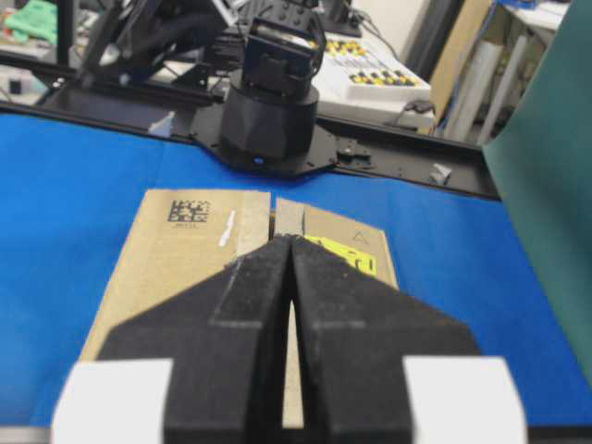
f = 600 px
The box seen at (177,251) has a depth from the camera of 16.9 inches.
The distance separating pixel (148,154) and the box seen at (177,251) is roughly 14.9 inches.
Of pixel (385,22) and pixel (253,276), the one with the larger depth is pixel (385,22).
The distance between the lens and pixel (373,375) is 3.3 inches.
